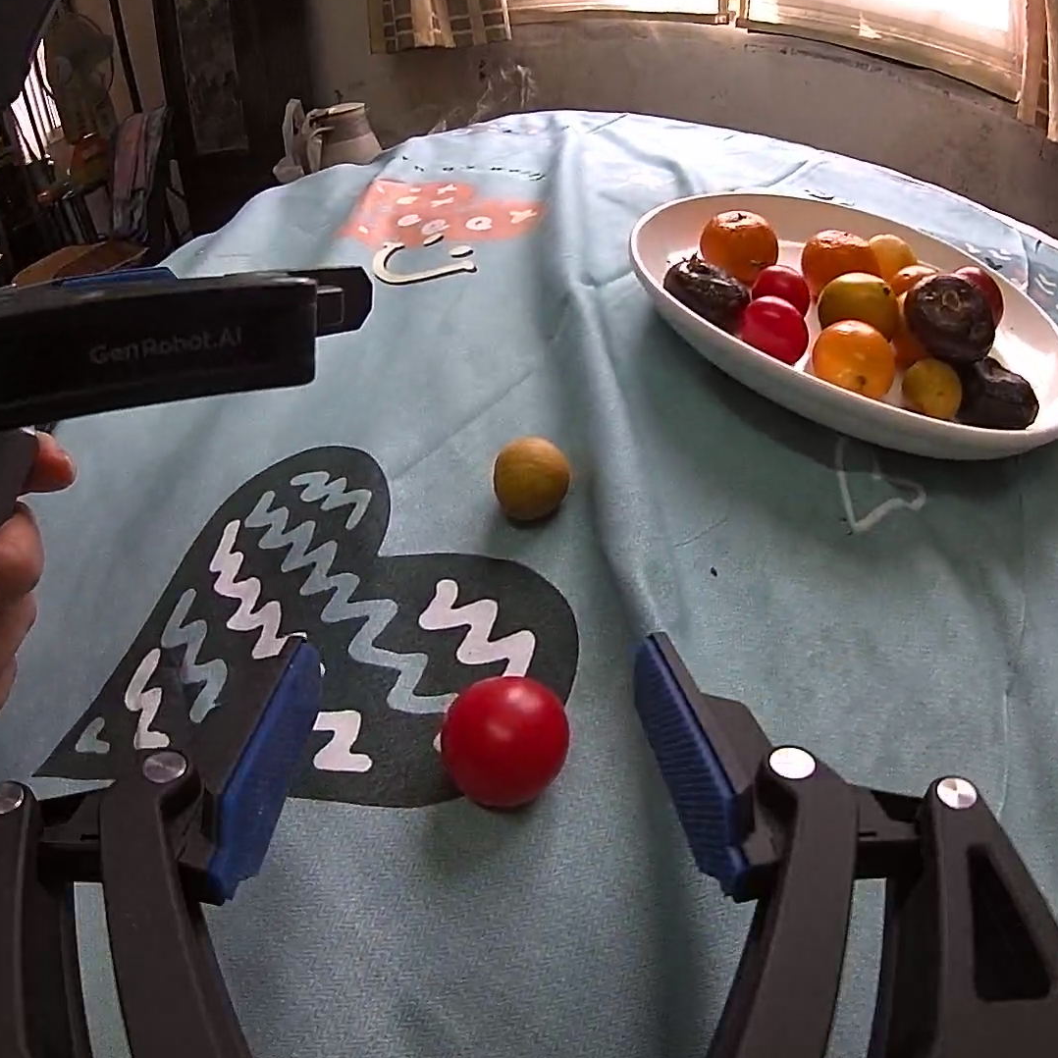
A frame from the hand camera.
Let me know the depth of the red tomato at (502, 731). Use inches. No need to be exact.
5 in
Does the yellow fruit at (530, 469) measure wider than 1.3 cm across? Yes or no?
yes
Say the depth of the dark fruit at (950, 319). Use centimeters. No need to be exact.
19 cm
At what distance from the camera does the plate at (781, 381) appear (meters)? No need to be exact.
0.19 m
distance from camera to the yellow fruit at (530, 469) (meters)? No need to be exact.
0.19 m
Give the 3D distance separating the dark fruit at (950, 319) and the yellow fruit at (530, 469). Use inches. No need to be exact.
7 in
